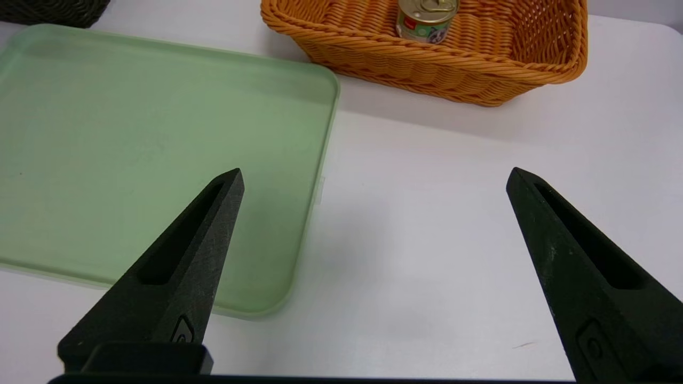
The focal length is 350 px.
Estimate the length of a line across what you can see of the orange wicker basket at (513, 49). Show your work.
Physical size ≈ 26.1 cm
Edges: (306, 53), (587, 53)
Apparent size = 587 - 306 = 281 px
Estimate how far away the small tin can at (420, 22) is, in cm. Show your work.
Physical size ≈ 5.8 cm
Edges: (396, 22), (451, 22)
Apparent size = 451 - 396 = 55 px
Distance = focal length * physical size / apparent size = 350 * 5.8 / 55 = 36.9 cm
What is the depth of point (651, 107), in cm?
38.6
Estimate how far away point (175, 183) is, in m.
0.33
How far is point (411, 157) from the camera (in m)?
0.35
